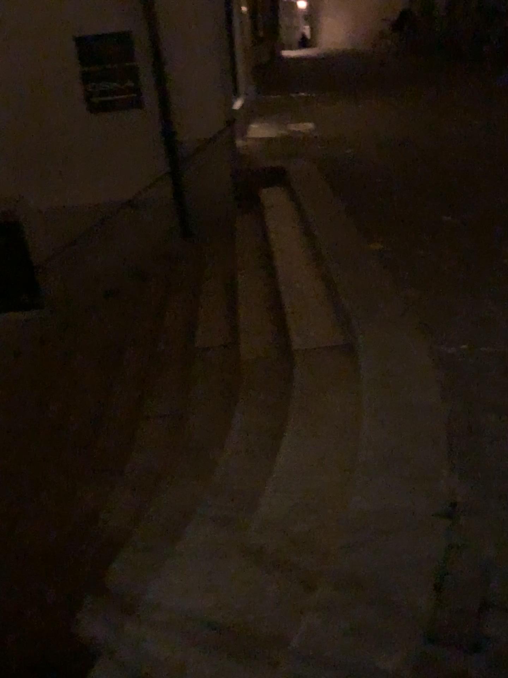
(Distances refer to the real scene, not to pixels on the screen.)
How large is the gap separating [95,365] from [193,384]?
155 centimetres

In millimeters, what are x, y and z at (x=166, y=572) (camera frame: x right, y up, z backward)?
(-322, -897, -2092)

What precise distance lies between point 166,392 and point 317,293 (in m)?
1.20

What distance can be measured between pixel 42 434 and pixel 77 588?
215cm

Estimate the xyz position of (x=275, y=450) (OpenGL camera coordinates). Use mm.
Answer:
(101, -537, -2539)

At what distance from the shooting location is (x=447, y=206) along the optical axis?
447cm

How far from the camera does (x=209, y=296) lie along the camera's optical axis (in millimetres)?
4660

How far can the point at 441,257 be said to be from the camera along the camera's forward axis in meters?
3.55

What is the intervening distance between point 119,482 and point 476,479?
6.67 feet

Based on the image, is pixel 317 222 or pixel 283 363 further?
pixel 317 222

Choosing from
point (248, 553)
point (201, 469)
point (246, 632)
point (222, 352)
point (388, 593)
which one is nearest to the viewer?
point (388, 593)

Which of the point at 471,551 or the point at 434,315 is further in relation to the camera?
the point at 434,315

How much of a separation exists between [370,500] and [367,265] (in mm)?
2024

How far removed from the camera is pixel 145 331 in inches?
190

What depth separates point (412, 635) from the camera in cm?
138

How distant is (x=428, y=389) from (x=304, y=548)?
2.80ft

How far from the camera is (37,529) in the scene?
3221 mm

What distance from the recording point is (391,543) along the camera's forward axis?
5.37ft

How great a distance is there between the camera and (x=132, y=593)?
2104 millimetres

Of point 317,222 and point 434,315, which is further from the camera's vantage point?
point 317,222

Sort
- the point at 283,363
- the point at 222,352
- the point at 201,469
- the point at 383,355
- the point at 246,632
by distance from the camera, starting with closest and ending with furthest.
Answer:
1. the point at 246,632
2. the point at 383,355
3. the point at 201,469
4. the point at 283,363
5. the point at 222,352

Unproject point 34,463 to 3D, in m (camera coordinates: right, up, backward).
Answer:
(-1.59, -0.96, -4.09)

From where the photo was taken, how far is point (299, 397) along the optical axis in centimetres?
282
